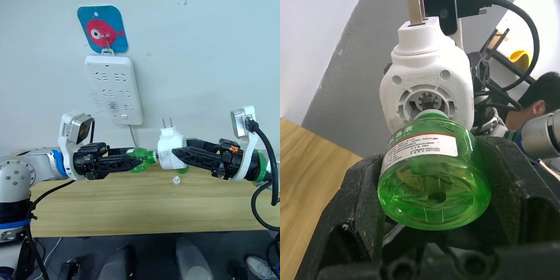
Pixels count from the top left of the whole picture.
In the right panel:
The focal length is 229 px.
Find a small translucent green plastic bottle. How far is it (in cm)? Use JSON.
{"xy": [434, 174], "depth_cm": 8.1}
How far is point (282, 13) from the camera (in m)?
0.27
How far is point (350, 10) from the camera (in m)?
0.49
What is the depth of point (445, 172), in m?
0.08
